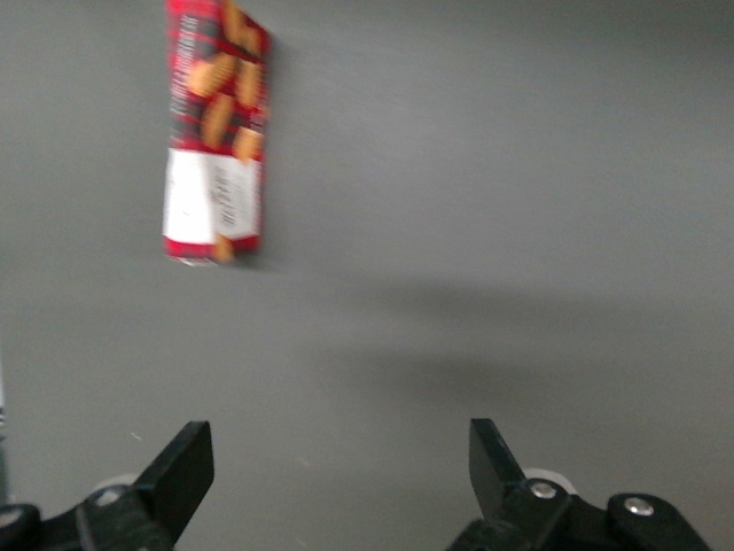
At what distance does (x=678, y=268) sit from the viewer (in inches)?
16.89

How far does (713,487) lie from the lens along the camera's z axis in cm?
47.0

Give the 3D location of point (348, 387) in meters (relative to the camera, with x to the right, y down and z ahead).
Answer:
(-0.025, 0.118, 0.495)

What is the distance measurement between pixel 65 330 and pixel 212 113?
336 mm

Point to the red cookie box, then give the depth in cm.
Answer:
(215, 133), 37.9 cm

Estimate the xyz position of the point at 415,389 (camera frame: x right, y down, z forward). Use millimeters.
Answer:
(50, 118, 486)

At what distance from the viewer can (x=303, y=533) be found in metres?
0.54

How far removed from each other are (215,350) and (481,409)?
0.996 feet

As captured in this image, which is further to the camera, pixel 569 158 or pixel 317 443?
pixel 317 443

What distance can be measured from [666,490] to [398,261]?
0.38 m

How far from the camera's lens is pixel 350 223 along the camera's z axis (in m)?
0.46

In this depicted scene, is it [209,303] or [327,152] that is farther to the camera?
[209,303]

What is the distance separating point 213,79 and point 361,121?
5.53 inches

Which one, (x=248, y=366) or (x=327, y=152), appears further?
(x=248, y=366)

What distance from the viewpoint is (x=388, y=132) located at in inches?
17.12

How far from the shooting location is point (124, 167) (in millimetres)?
473

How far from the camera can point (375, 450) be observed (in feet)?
1.66

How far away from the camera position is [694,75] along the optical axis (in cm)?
39.5
